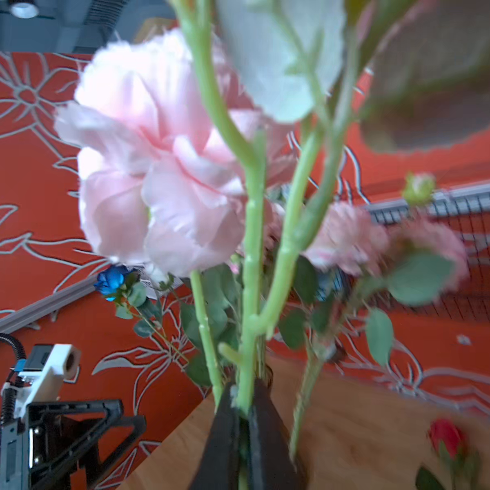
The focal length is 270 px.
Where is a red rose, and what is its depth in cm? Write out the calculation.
Position in the image: (445, 433)
Endpoints: (434, 451), (458, 427)
Span in pixels = √((458 - 434)² + (451 - 427)²) = 34 px
Real span ≈ 5.3 cm
Depth = focal length · real span / span in pixels = 270 · 5.3 / 34 = 42.1 cm
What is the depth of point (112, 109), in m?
0.07
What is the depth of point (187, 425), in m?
0.73
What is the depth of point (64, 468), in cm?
23.3
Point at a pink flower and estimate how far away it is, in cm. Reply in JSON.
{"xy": [350, 243], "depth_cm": 21.9}
